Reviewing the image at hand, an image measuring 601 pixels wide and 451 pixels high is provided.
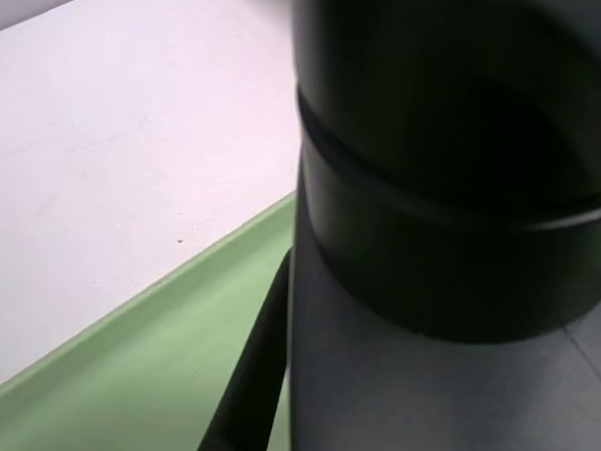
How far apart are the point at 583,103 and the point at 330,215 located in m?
0.03

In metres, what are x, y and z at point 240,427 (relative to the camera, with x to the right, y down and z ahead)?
(-0.009, 0.030, 0.096)

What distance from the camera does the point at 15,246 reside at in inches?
9.35

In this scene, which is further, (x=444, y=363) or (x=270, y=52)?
(x=270, y=52)

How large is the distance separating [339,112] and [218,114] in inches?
8.64

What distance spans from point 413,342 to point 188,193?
0.18 m

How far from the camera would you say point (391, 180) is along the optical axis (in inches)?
2.52

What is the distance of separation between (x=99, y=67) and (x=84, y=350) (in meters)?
0.14

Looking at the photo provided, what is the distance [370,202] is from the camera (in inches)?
2.61

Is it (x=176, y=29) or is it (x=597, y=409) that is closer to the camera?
(x=597, y=409)

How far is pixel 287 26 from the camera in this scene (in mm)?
312

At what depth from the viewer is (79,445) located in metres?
0.19

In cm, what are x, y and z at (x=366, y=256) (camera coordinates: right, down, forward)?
(0.8, 0.4, 7.2)

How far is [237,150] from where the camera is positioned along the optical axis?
26.3cm

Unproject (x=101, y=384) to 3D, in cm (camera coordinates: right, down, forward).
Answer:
(-6.0, 4.9, 20.1)

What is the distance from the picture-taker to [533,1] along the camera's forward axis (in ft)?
0.16

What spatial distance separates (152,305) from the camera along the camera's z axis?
0.21 meters

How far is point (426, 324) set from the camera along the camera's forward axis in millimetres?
75

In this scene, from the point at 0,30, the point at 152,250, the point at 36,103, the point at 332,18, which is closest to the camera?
the point at 332,18

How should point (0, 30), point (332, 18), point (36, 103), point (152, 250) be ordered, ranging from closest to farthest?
point (332, 18) → point (152, 250) → point (36, 103) → point (0, 30)

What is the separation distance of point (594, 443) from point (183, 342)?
0.516ft

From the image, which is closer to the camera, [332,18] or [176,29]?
[332,18]

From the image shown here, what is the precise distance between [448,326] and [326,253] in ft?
0.06
